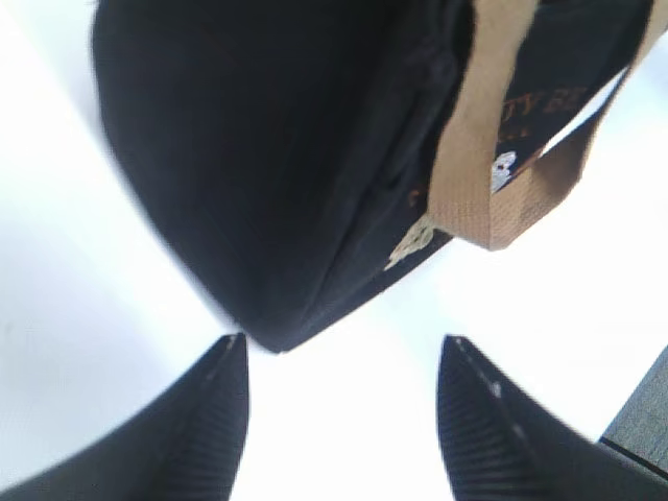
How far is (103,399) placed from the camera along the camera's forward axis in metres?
0.204

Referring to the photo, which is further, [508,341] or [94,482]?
[508,341]

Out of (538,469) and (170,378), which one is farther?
(170,378)

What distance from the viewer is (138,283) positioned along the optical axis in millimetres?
219

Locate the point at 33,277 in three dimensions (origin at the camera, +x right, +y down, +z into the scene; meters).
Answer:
(-0.122, 0.016, 0.208)

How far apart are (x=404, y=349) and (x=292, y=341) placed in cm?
5.6

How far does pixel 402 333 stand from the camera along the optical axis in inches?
9.60

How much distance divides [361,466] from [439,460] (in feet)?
0.124

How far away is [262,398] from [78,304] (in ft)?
0.277

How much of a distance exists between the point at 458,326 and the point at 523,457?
183mm

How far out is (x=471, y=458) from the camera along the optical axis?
0.312 feet

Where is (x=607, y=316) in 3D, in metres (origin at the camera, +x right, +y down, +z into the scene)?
(0.144, 0.043, 0.274)

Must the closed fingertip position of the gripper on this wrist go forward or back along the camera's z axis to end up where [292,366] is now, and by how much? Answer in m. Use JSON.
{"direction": "forward", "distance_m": 0.105}

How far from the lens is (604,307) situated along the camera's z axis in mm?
275

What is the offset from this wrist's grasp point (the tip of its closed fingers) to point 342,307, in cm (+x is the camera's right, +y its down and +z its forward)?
(0.0, -0.2, 10.2)

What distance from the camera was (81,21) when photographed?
0.247m

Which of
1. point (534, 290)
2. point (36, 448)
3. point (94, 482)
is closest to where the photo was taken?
point (94, 482)

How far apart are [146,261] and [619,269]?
245 mm

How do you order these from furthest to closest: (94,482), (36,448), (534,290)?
(534,290) > (36,448) > (94,482)

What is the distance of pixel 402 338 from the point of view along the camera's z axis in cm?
24.3

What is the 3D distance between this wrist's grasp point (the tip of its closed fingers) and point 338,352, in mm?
114

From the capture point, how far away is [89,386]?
204 millimetres

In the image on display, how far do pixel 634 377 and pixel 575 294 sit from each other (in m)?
0.051

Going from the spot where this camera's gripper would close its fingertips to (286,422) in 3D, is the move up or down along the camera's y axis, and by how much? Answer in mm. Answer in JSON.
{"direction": "down", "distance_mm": 47}

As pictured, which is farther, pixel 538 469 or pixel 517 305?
pixel 517 305

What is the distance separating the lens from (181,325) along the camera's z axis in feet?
0.718

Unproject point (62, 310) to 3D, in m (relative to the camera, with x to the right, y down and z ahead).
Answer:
(-0.110, 0.030, 0.208)
